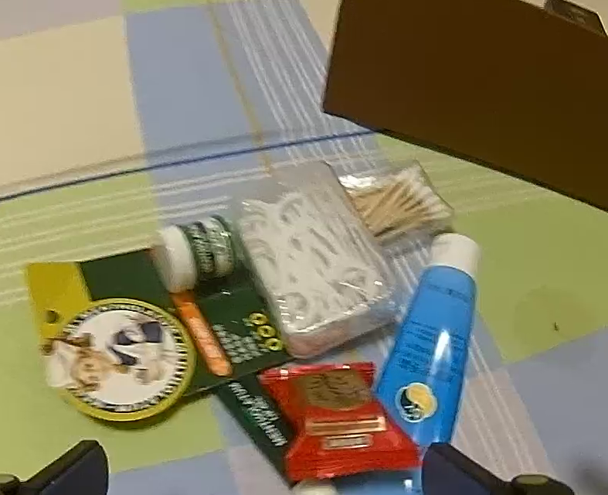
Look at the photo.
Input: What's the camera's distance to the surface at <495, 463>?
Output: 245 mm, roughly.
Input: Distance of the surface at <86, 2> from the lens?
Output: Roughly 430 mm from the viewpoint.
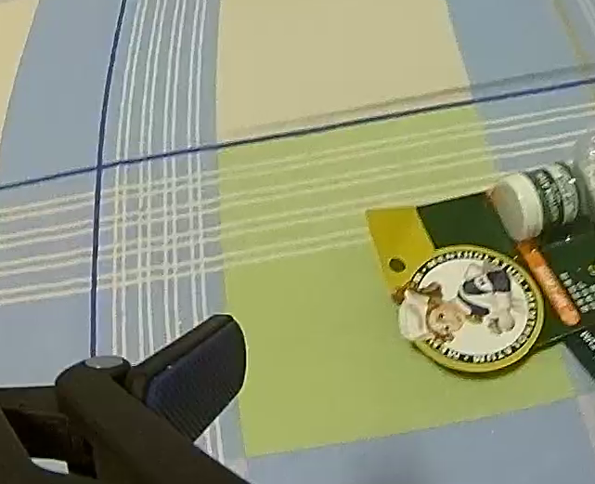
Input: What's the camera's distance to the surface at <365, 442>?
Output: 293 mm, roughly.
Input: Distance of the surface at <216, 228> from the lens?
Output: Roughly 359 mm from the viewpoint.
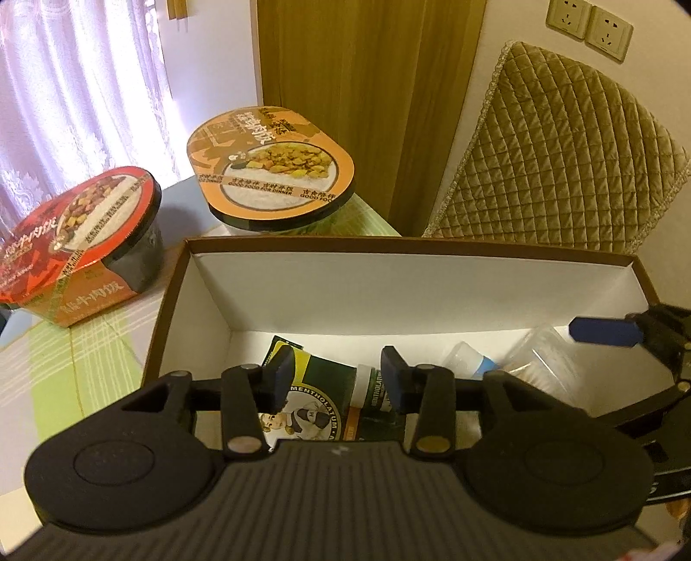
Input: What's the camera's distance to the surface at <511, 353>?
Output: 258 mm, roughly.
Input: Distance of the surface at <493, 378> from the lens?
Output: Roughly 89 mm from the viewpoint.
